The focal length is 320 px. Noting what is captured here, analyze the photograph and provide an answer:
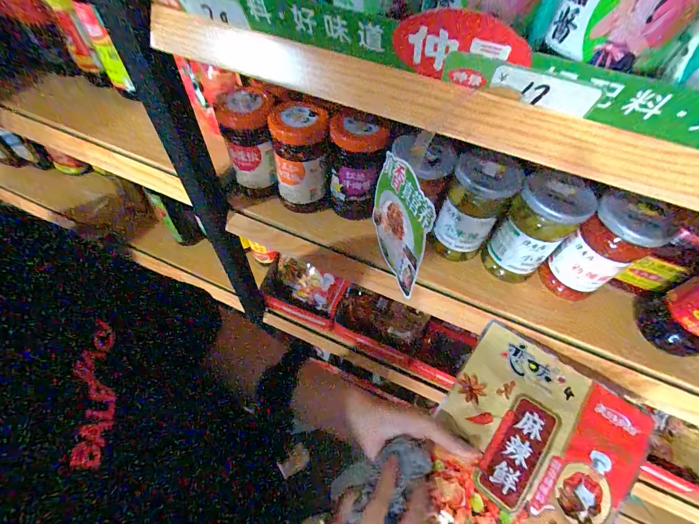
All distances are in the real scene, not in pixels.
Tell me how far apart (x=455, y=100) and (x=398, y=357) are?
1.603ft

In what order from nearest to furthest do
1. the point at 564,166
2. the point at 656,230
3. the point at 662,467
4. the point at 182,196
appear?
1. the point at 564,166
2. the point at 656,230
3. the point at 182,196
4. the point at 662,467

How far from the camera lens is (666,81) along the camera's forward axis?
0.516 ft

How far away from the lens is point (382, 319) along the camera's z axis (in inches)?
23.38

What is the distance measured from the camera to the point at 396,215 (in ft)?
0.753

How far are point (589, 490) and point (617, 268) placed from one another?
8.07 inches

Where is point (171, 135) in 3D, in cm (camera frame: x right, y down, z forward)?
(-21.3, -15.1, 38.7)

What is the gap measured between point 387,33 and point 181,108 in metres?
0.250

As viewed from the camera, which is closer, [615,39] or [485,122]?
[615,39]

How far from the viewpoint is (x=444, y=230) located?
36.8 cm

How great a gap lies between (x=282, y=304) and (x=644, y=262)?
54.0cm

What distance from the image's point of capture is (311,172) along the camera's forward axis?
1.241 ft

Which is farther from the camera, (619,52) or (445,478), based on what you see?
(445,478)

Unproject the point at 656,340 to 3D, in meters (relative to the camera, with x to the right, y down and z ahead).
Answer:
(0.333, 0.085, 0.352)

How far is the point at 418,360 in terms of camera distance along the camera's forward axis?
1.943 feet

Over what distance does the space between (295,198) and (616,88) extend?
32.3cm

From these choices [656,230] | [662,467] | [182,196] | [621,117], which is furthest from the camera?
[662,467]

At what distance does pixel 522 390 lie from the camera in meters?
0.328

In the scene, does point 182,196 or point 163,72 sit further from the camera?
point 182,196

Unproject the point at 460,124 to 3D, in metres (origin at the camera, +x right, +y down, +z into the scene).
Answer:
(0.071, -0.088, 0.206)

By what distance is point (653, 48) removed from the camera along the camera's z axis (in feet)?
0.509

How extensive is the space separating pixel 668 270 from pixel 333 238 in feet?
1.183

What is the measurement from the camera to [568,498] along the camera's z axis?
280 mm
